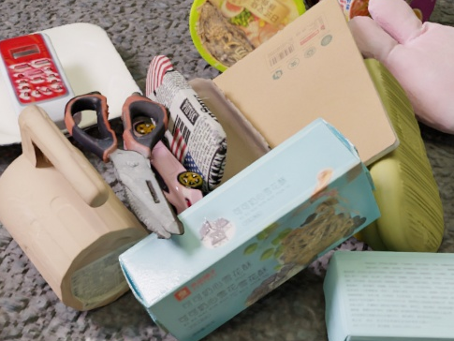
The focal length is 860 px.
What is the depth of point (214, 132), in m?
0.69
